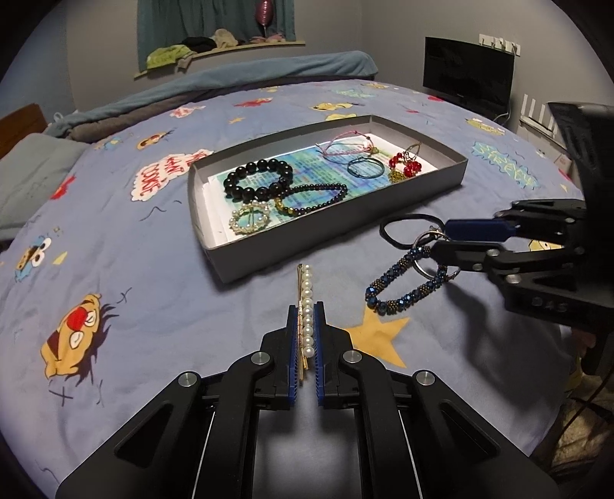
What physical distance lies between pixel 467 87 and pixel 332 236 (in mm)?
1666

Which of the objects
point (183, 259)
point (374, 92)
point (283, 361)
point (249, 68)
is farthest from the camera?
point (249, 68)

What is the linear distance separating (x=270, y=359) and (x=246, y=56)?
2.402m

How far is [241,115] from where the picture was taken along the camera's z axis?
518mm

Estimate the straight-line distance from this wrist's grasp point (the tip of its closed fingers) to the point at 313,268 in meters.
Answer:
0.047

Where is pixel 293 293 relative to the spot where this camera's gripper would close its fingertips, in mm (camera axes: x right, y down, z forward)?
(-9, -8, 27)

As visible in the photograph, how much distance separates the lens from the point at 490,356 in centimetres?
11.3

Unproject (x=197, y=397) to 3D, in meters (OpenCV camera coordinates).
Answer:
(-0.035, 0.046, 0.060)

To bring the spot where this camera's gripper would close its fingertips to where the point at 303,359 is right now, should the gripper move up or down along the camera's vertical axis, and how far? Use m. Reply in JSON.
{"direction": "down", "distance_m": 0.020}

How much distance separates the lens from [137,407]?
3.60 inches

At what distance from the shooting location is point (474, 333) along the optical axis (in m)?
0.125

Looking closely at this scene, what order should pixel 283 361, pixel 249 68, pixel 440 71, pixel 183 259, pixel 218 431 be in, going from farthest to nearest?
pixel 440 71 > pixel 249 68 > pixel 183 259 > pixel 283 361 > pixel 218 431

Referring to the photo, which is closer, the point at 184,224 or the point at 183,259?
the point at 183,259

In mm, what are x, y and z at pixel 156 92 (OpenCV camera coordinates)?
(-686, -737, 725)

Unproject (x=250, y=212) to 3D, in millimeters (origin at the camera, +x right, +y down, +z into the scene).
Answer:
(-55, -40, 224)

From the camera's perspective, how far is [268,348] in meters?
0.090

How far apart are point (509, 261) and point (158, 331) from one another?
0.225 metres

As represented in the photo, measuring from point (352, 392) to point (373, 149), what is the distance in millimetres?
317

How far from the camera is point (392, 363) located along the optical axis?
123mm

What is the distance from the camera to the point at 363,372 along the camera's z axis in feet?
0.232

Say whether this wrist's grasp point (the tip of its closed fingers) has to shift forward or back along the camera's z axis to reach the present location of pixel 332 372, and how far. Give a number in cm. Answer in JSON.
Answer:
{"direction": "back", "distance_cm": 5.5}

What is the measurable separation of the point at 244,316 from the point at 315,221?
8.1 centimetres

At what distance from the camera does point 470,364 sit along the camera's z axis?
11.3 centimetres

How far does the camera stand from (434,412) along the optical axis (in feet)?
0.165

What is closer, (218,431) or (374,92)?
(218,431)

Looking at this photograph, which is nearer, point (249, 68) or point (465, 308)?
point (465, 308)

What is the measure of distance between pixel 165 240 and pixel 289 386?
201 millimetres
